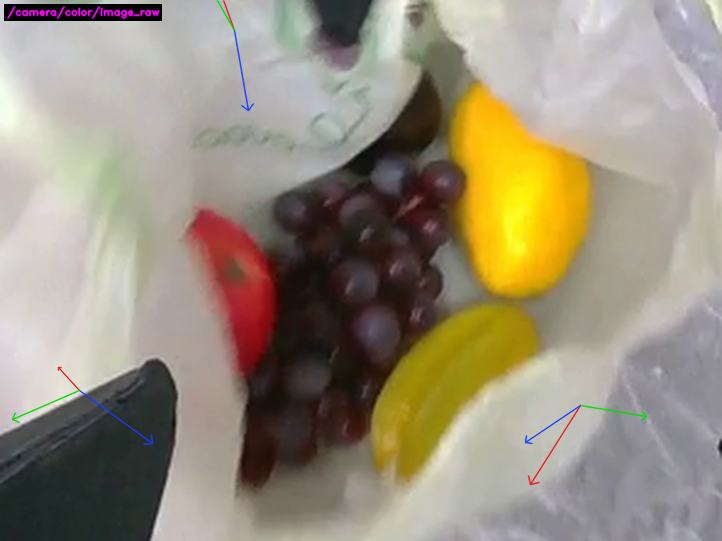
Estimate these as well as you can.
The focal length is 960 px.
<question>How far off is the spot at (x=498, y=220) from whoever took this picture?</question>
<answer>Roughly 42cm</answer>
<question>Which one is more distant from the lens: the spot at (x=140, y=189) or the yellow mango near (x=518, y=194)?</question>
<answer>The yellow mango near (x=518, y=194)</answer>
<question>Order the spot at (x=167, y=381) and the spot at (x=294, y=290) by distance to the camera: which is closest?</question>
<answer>The spot at (x=167, y=381)</answer>
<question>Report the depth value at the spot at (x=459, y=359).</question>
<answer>Roughly 41cm</answer>
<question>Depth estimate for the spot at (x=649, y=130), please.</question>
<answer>Roughly 37cm</answer>
